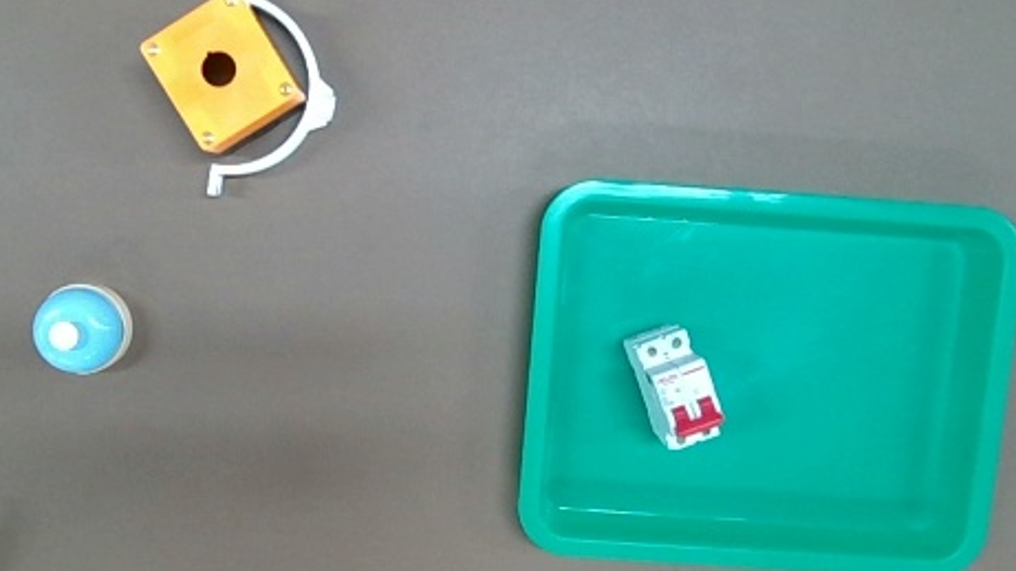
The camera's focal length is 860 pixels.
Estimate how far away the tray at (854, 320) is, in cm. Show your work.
Real size ≈ 32.8 cm
Edge pixels: (533, 363), (1005, 398)
Size in pixels = √((1005 − 533)² + (398 − 363)²) = 473 px
Depth = focal length × real size / size in pixels = 860 × 32.8 / 473 = 59.6 cm
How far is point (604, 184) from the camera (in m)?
0.573
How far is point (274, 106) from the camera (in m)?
0.529
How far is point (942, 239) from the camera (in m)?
0.592
